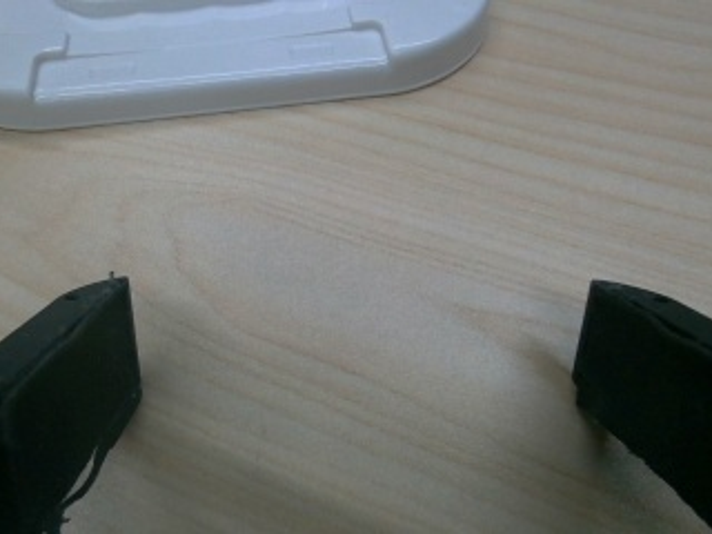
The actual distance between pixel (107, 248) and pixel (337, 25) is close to 8.6cm.
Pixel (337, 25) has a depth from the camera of 13.4cm.
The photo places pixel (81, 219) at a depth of 11.1cm.
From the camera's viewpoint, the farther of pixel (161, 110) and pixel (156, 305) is pixel (161, 110).
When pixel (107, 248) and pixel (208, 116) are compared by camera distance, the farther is pixel (208, 116).
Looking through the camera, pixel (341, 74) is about 12.9cm away.
